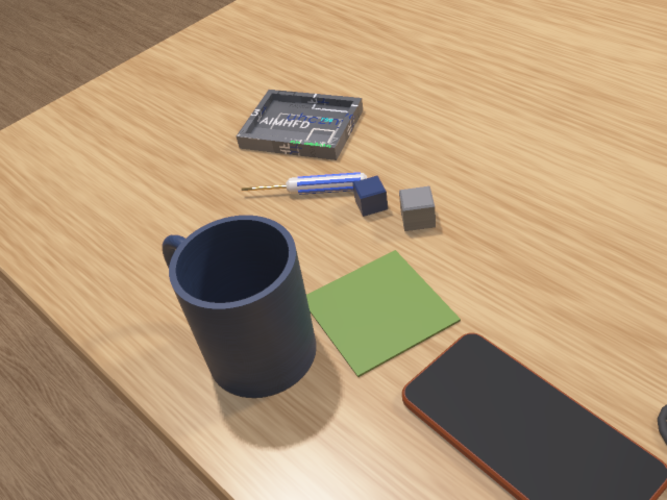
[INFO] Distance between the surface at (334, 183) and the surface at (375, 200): 5 centimeters
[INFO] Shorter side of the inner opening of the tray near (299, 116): 7 centimeters
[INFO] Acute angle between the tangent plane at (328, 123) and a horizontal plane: 0°
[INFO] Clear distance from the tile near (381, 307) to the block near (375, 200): 5 centimeters
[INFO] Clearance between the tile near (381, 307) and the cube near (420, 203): 2 centimeters
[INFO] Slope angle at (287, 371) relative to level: 89°
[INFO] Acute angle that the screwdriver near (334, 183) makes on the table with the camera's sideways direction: 2°
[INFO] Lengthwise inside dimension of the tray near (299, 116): 9 centimeters
